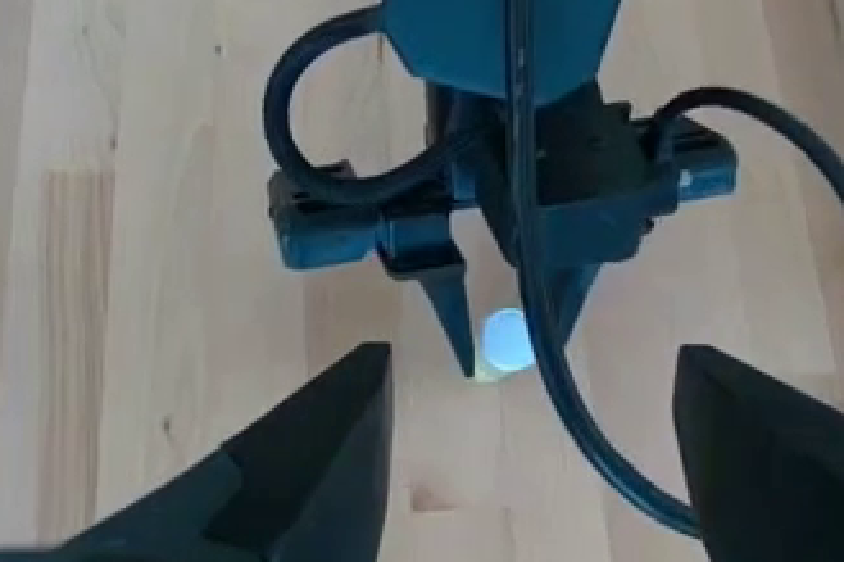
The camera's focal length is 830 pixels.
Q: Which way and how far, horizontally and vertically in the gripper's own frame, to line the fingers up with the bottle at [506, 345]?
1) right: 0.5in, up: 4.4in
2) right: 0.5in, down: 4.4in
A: 2
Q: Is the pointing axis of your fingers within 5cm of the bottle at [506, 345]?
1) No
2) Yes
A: 1
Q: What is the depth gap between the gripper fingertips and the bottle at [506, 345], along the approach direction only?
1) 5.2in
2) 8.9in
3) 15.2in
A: 2
